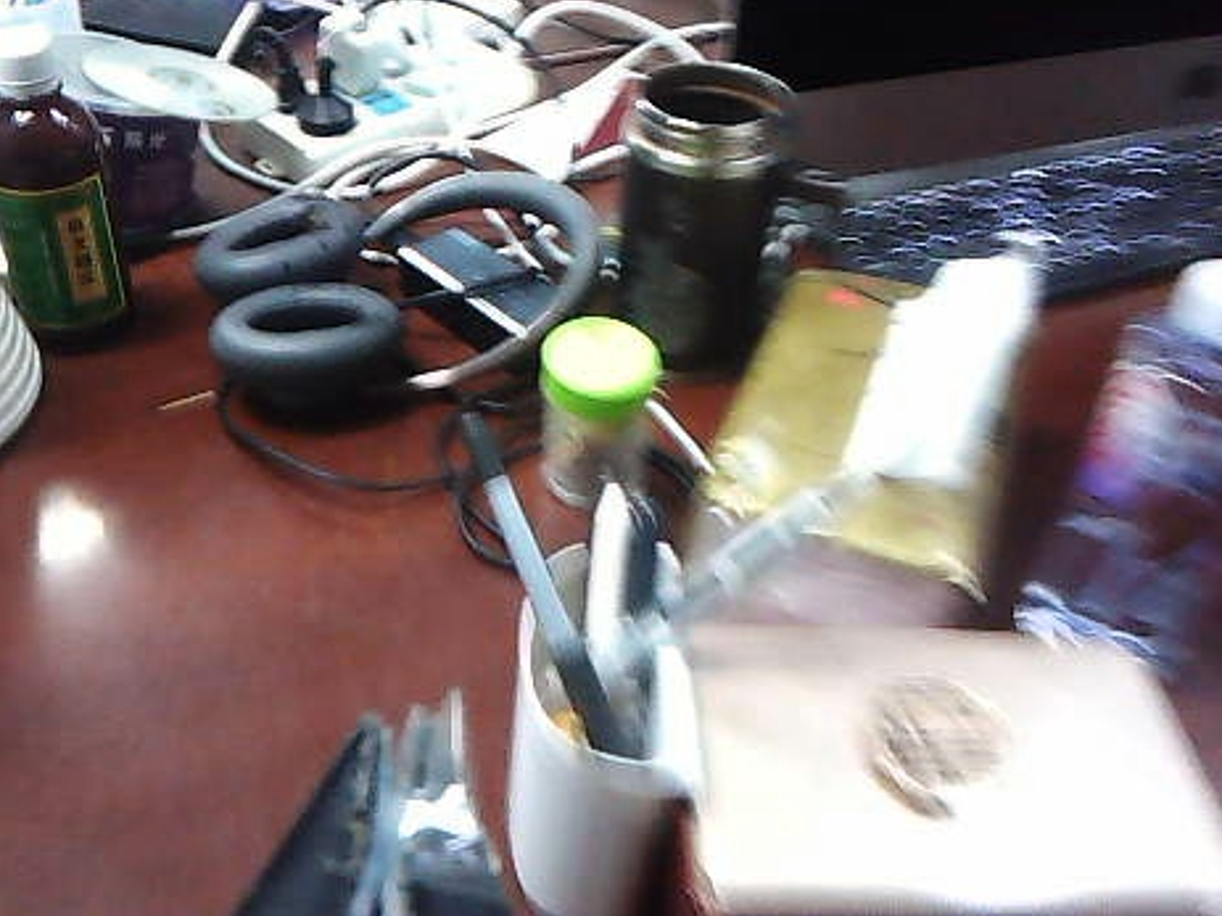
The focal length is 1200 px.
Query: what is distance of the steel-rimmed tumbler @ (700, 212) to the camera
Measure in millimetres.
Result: 585
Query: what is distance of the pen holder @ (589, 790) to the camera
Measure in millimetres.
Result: 367
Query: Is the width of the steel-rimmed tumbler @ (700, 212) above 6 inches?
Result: No.
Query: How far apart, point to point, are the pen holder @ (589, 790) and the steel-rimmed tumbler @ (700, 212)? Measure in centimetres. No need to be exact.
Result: 30
